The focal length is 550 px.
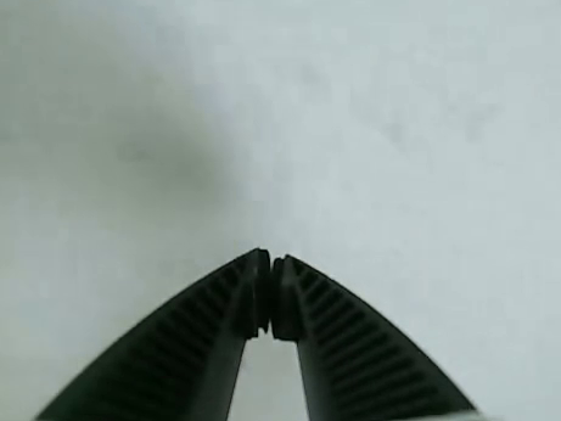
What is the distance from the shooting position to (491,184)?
0.559 ft

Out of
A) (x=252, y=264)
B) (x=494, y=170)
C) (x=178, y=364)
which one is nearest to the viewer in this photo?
(x=178, y=364)

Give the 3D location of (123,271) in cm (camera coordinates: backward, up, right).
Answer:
(-18.1, -2.0, -5.1)

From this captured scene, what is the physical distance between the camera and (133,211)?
0.168 m

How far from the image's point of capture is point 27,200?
0.167 meters

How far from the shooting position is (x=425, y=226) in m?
0.178

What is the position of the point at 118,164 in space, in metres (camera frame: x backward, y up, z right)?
(-0.159, 0.013, -0.047)

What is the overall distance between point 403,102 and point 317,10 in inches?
1.45

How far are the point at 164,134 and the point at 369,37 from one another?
62 millimetres

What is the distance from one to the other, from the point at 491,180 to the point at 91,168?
0.392 feet

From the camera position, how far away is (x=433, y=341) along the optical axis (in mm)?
204

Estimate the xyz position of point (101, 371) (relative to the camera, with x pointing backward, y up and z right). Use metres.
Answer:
(-0.092, -0.026, -0.029)

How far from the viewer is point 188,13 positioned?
0.138 m

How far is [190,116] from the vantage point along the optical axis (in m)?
0.154

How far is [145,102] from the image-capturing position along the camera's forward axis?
0.493ft

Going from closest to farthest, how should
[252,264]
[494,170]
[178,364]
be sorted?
[178,364] → [252,264] → [494,170]

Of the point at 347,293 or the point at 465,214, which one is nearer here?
the point at 347,293

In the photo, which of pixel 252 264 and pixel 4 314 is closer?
pixel 252 264

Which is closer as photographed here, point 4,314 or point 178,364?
point 178,364

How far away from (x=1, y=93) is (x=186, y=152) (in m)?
0.052

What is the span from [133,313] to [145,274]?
0.019 m

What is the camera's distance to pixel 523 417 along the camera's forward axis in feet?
0.740

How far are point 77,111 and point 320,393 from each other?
0.103 metres
